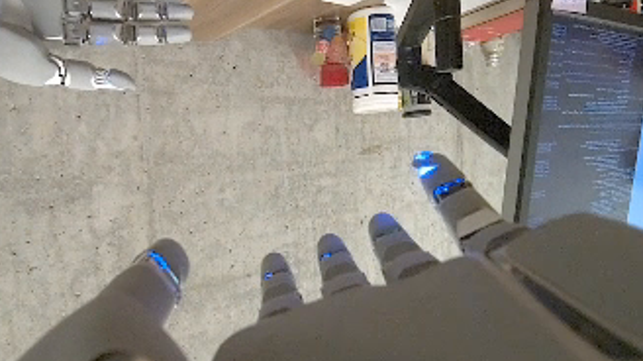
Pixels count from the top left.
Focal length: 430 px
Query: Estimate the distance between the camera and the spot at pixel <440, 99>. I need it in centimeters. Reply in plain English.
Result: That's 85.8 cm.
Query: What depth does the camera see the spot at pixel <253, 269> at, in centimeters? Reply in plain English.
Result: Estimated at 106.5 cm.
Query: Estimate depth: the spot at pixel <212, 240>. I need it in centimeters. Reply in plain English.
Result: Maybe 98.5 cm.
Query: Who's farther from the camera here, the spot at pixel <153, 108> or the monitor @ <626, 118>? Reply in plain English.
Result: Looks like the spot at pixel <153, 108>.
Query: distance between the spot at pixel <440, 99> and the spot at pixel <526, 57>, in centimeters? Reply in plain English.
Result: I'd say 28.8 cm.
